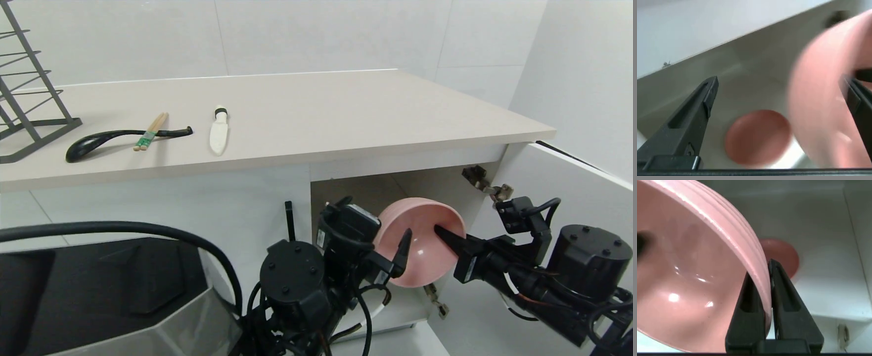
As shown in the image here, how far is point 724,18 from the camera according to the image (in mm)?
133

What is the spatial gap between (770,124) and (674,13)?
1.132 feet

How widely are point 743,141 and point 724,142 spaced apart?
2.23 inches

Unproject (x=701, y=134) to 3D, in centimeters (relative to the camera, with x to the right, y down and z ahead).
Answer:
(-3.1, 2.7, 9.6)

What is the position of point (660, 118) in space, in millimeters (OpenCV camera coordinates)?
(-304, 100, 543)

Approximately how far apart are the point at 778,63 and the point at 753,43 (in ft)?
0.401

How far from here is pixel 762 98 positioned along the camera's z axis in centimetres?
53.6

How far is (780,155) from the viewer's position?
1.126 ft

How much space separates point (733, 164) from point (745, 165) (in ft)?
0.103

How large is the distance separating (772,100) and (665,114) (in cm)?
36.1

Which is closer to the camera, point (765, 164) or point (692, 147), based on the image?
point (692, 147)

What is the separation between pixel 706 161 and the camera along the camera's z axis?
1.219ft

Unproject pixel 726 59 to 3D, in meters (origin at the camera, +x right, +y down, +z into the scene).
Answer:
(-0.117, -0.119, 0.690)

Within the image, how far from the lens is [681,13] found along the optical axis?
112mm

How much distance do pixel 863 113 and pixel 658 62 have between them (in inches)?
5.55

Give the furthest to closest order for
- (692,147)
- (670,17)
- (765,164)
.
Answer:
(765,164) > (670,17) > (692,147)

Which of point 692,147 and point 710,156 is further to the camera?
point 710,156

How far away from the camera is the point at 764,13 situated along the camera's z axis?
156mm

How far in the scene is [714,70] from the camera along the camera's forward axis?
26.78 inches

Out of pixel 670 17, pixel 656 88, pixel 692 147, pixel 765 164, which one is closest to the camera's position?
pixel 692 147

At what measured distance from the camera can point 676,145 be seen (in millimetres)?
71

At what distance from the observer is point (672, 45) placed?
117mm

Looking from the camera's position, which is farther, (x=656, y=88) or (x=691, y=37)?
(x=656, y=88)
